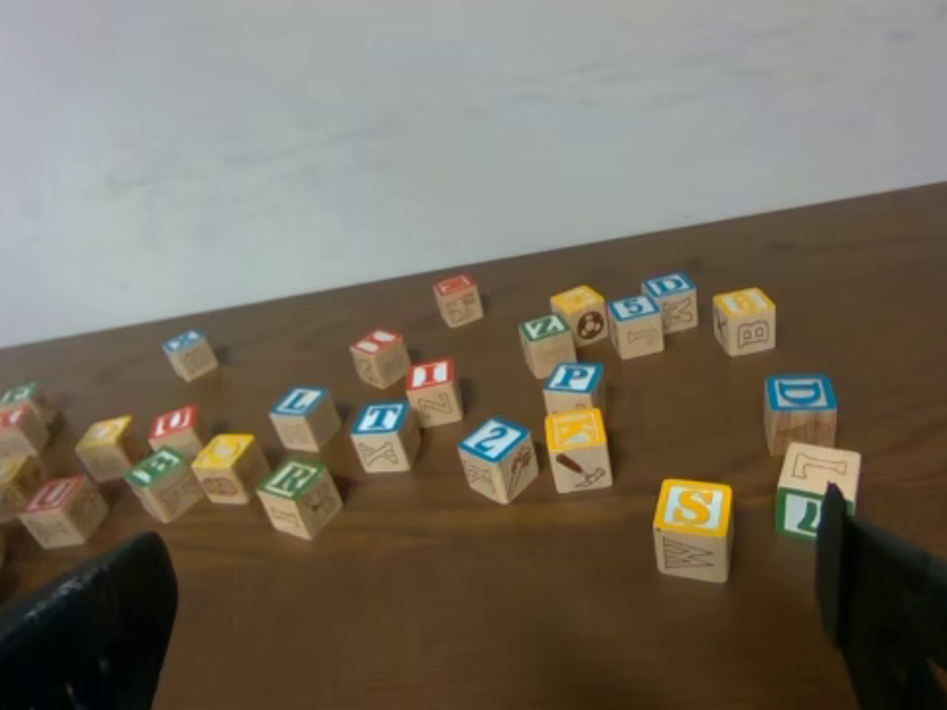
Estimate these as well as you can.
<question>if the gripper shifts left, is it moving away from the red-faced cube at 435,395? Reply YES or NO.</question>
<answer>NO.</answer>
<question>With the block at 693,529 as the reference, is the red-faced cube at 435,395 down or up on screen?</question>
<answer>up</answer>
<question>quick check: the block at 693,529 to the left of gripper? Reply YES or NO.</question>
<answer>NO.</answer>
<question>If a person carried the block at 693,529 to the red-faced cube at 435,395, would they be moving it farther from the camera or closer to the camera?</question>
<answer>farther</answer>
